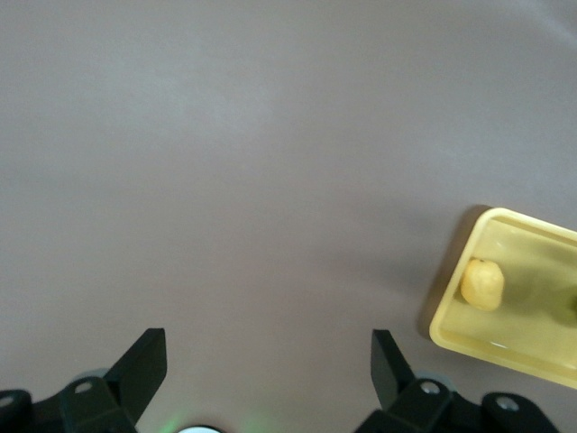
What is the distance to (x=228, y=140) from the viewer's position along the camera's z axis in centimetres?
57.5

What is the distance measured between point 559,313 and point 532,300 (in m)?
0.05

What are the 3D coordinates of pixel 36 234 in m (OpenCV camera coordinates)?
(-0.460, 0.027, 0.625)

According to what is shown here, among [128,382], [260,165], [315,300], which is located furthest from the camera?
[315,300]

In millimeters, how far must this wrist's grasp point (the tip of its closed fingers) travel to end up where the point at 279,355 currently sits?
524

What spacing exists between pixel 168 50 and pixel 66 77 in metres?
0.18

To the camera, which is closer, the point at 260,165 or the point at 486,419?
the point at 486,419

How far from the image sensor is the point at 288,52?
1.782ft

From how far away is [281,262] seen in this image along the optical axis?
2.014 feet

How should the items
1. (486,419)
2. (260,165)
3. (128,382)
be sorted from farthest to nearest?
(260,165) > (128,382) > (486,419)

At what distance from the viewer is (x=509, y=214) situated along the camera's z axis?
1.838 feet

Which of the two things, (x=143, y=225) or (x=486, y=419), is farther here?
(x=143, y=225)

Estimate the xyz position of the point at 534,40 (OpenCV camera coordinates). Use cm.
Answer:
(36.6, -27.1, 52.2)

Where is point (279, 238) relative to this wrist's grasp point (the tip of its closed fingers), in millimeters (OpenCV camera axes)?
(-11, -31, 441)

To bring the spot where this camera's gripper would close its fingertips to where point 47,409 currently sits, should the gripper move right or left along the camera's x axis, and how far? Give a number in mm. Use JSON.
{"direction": "left", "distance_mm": 63}

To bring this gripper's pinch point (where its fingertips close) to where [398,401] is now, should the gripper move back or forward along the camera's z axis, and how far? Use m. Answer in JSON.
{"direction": "back", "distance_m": 0.063}

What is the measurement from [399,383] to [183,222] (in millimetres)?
545

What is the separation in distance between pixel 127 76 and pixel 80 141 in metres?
0.14

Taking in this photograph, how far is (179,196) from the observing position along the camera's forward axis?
59.8 cm

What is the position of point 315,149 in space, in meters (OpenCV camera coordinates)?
(0.040, -0.116, 0.572)

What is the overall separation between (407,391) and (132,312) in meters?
0.65

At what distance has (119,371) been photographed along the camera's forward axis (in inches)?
4.59

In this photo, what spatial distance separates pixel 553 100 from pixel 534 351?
1.415ft

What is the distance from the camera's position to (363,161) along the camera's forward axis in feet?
1.88

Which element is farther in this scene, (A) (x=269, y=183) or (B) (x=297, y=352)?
(B) (x=297, y=352)

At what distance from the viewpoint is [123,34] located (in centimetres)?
54.8

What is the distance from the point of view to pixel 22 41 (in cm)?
55.6
